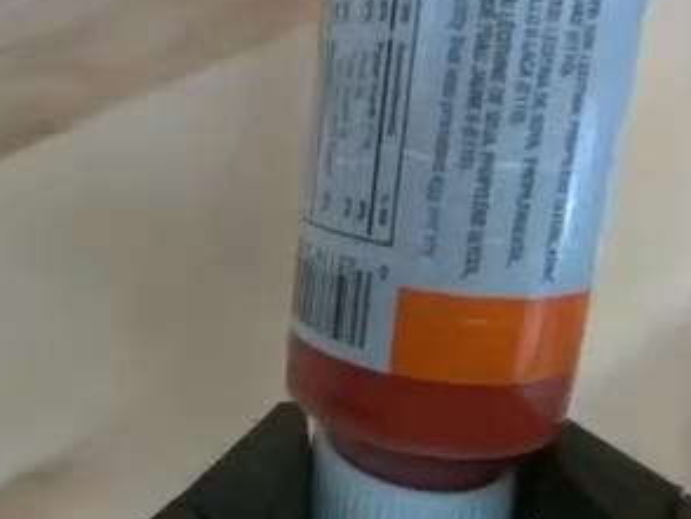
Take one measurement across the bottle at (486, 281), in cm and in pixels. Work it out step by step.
Real size ≈ 3.3 cm
Endpoints: (299, 259), (588, 294)
Size in pixels = √((588 − 299)² + (294 − 259)²) = 291 px
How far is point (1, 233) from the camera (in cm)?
11.4
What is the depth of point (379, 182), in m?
0.081
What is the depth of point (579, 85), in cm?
7.8
